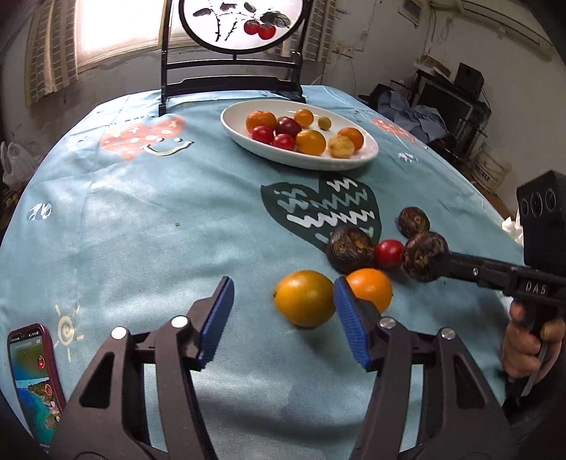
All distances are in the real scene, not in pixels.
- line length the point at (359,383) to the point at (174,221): 0.202 m
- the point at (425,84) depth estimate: 1.114 m
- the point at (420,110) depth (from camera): 1.073 m
